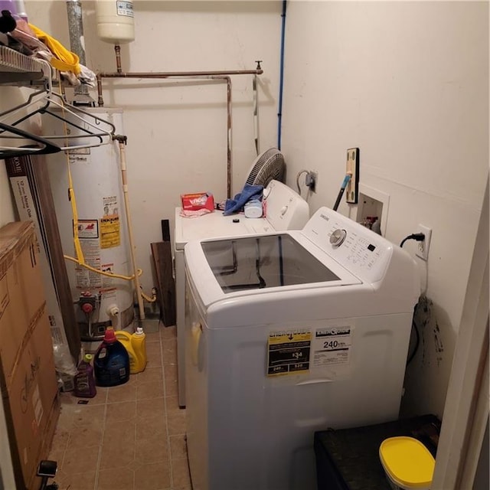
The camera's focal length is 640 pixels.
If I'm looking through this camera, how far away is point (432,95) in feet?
about 6.5 feet
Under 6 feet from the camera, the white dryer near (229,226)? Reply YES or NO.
NO
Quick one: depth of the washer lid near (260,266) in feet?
about 7.1 feet
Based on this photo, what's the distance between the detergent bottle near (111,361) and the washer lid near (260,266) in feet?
about 3.6 feet
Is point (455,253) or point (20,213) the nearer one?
point (455,253)
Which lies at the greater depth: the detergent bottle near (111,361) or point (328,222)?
the detergent bottle near (111,361)
